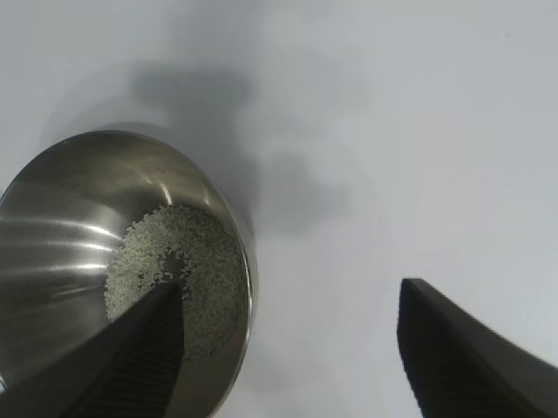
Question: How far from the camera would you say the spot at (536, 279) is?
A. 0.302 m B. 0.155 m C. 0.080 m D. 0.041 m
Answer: A.

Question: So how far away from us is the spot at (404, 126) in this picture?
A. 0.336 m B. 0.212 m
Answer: A.

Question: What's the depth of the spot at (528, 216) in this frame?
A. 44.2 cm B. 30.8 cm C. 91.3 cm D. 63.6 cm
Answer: B.

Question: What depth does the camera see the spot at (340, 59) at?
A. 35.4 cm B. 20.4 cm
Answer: A.

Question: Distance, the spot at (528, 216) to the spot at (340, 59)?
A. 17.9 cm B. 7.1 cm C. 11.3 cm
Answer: A.

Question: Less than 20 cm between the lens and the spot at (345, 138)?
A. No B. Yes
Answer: A.

